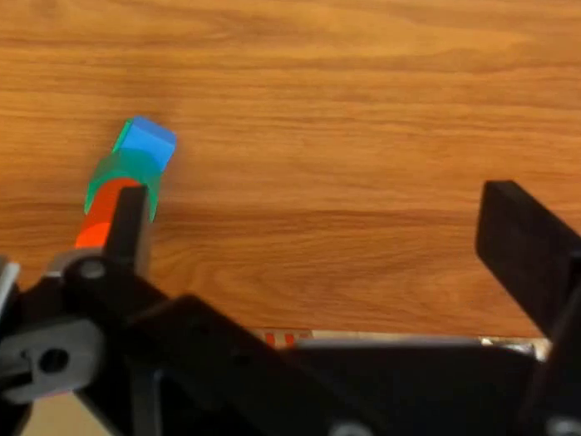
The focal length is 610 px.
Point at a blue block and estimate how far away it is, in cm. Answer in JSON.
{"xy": [145, 137], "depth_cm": 35.8}
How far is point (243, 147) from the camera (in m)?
0.40
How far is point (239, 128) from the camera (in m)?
0.40
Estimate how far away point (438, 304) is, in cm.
43.5
